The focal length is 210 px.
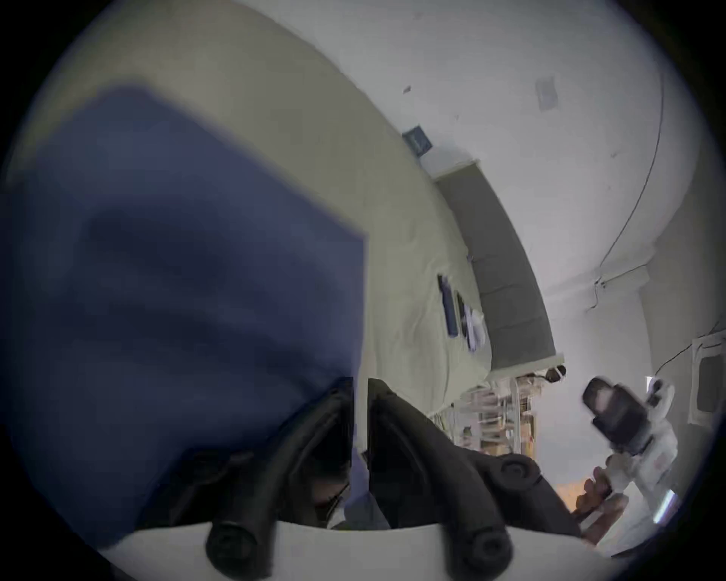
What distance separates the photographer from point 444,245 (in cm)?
59.2

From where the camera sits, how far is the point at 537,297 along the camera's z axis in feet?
2.310

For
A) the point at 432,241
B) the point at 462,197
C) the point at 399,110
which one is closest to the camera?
the point at 432,241

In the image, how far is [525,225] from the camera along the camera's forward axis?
1661 millimetres

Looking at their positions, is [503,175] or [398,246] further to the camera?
[503,175]

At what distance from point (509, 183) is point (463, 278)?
121.6cm

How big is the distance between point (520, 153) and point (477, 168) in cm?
43.1

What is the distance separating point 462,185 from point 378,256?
1.116 meters

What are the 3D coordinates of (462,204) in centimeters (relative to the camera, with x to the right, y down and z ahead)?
(52.6, -46.1, 100.7)

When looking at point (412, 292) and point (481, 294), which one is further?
point (481, 294)

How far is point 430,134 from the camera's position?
0.957 meters

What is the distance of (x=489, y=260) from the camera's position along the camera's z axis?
855mm

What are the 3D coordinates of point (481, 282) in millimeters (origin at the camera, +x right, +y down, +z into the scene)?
(517, -40, 850)

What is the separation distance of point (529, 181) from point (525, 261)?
1020 millimetres

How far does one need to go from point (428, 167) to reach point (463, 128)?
34.4 centimetres

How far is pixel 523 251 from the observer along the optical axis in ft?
2.581

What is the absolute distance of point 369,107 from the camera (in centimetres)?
58.4

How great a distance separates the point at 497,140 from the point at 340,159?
133.7cm

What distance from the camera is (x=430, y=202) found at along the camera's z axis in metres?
0.654

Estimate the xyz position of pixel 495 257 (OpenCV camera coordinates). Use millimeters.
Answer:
(597, -155, 843)

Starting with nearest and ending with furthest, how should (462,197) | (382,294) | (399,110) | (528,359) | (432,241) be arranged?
(382,294)
(432,241)
(528,359)
(399,110)
(462,197)

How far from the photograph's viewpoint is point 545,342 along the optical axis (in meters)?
0.643
